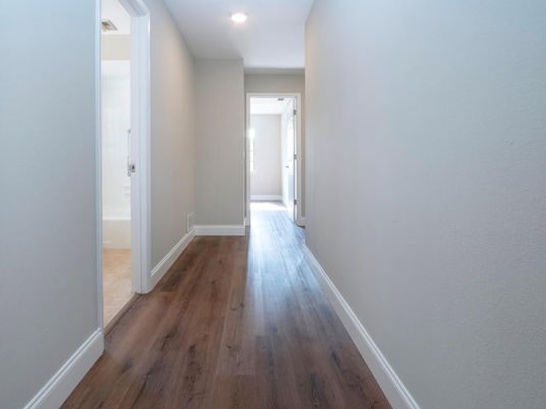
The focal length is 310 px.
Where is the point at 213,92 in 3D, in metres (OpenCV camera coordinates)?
(-0.83, -1.55, 4.30)

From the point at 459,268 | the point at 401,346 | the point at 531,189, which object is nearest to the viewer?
the point at 531,189

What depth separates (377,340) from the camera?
4.51 ft

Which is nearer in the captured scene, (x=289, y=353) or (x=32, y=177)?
(x=32, y=177)

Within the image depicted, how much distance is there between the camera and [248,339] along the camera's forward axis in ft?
5.51

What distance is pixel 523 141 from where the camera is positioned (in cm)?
63

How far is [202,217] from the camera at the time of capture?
4389 mm

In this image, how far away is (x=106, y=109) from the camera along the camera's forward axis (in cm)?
380

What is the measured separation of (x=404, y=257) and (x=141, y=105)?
197 cm

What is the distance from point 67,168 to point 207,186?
3.18 metres

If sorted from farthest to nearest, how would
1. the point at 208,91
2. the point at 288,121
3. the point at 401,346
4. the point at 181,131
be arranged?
the point at 288,121 → the point at 208,91 → the point at 181,131 → the point at 401,346

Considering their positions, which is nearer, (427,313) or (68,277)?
(427,313)

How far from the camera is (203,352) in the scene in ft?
5.06

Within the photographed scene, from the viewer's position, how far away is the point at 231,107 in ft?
14.2

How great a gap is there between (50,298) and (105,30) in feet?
10.5

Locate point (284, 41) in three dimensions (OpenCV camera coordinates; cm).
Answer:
(13, -192, 368)

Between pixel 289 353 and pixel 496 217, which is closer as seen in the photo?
pixel 496 217

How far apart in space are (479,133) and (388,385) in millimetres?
994

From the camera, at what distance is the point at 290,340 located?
168cm

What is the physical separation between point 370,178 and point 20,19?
140 centimetres

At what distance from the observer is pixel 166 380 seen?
4.38ft

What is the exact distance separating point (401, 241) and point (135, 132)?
1880mm

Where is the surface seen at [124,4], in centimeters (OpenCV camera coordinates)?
(-97, -131, 200)
